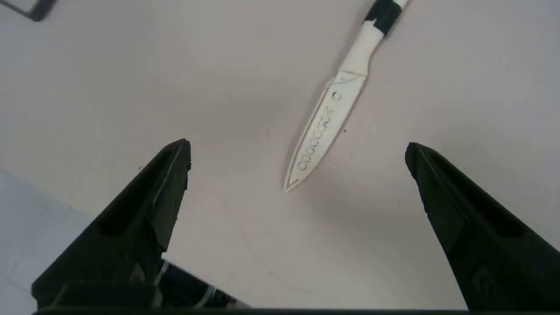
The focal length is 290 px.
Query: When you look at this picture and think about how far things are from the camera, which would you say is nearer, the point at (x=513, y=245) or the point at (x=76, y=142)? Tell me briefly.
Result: The point at (x=513, y=245) sits closer.
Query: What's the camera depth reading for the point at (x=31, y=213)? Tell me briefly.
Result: The camera is 108.9 cm from the point at (x=31, y=213).
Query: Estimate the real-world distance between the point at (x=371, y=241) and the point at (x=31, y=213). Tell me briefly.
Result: Best guess: 134.1 cm.
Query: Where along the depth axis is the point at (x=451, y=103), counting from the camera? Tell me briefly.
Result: 24.0 cm or so.
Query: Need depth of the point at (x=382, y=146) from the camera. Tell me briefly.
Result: The point at (x=382, y=146) sits about 23.9 cm away.
